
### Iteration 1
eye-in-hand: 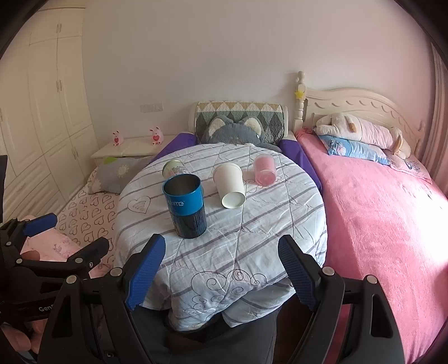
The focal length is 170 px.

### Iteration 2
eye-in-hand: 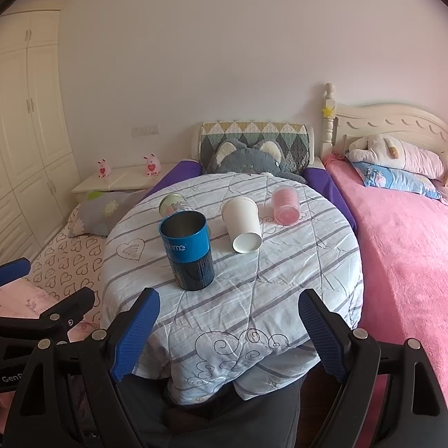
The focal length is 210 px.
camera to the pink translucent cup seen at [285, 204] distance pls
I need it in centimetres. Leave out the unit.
41.7
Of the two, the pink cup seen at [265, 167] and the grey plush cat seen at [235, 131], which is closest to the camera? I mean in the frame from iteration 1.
pink cup
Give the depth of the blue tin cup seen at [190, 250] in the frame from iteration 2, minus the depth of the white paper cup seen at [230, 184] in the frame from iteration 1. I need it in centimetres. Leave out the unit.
-10.3
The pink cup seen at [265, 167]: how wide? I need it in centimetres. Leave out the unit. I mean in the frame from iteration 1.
5.9
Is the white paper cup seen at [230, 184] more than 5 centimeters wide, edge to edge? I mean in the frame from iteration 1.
Yes.
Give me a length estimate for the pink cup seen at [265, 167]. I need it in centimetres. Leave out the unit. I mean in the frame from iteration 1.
8.5
